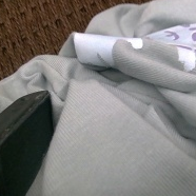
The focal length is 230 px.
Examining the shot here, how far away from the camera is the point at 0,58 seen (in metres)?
0.202

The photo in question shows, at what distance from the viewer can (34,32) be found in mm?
203

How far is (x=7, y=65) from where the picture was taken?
0.198m

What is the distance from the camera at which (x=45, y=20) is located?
0.204 m

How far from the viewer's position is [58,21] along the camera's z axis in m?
0.202

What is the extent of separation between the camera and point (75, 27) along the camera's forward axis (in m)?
0.195
